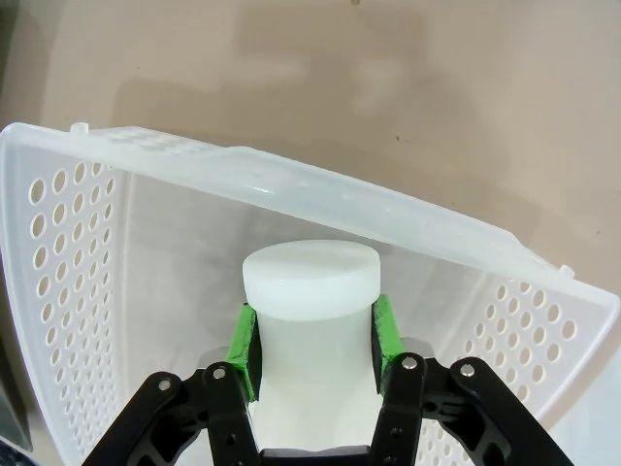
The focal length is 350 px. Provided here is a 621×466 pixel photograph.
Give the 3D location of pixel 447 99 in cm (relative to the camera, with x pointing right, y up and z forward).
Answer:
(5.6, 5.9, 12.9)

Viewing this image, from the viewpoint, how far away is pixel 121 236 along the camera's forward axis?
0.496 ft

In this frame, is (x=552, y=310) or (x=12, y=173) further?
(x=552, y=310)

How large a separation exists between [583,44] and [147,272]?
0.246 meters

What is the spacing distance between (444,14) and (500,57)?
0.031 m

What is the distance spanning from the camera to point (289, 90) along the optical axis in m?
0.128

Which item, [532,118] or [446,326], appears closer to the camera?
[532,118]

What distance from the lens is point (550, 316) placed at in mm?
123

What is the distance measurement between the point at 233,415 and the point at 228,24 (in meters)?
0.134

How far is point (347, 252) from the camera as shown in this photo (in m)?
0.133

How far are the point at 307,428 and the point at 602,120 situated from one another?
208mm

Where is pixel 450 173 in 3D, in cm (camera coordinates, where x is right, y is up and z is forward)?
(6.1, 3.0, 14.3)

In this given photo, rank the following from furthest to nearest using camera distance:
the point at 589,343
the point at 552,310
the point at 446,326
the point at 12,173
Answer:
1. the point at 446,326
2. the point at 552,310
3. the point at 589,343
4. the point at 12,173

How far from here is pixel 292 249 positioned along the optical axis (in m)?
0.135

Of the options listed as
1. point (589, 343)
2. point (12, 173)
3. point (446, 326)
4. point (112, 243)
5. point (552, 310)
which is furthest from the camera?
point (446, 326)

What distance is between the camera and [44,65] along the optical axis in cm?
11.5

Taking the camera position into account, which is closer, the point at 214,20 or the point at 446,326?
the point at 214,20

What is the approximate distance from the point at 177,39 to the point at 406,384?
0.148m

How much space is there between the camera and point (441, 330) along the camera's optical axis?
0.588ft

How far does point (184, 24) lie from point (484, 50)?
12.3 cm

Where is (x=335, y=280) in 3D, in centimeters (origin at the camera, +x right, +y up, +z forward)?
(0.8, -1.3, 12.1)

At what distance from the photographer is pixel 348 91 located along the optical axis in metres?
0.128

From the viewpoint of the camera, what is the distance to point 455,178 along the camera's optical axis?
0.472 ft
